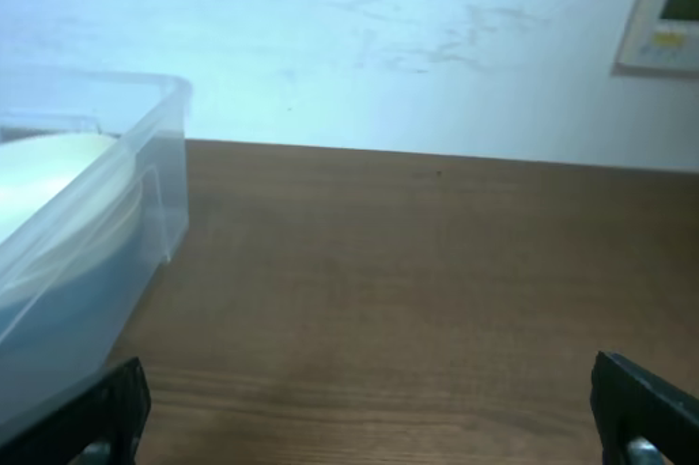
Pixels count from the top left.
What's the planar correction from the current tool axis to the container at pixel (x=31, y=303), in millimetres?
left 153 mm and down 49 mm

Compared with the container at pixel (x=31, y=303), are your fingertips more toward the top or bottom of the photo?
bottom

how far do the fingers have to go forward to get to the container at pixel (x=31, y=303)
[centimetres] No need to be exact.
10 cm

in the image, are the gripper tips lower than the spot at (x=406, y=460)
no

